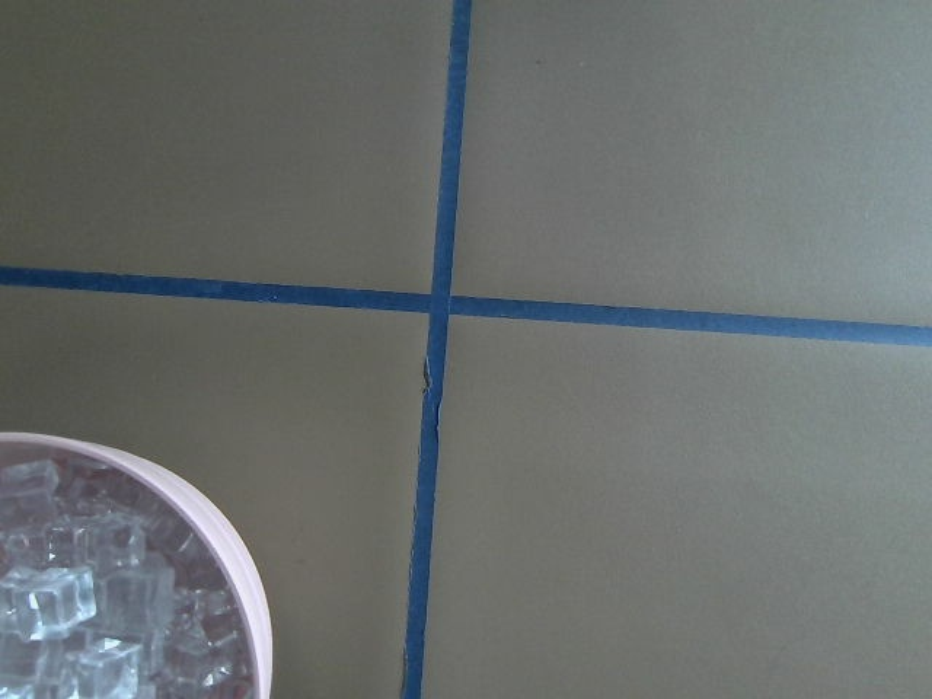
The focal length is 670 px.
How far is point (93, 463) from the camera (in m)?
0.312
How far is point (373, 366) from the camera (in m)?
0.356
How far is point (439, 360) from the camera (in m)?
0.356
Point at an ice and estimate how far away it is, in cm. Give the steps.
Pixel: (44, 603)
Endpoints: (48, 570), (48, 638)
Size in pixels = 638 − 570 = 68 px
Real size ≈ 3.0 cm
Distance = focal length × real size ÷ size in pixels = 670 × 3.0 ÷ 68 = 29.6 cm
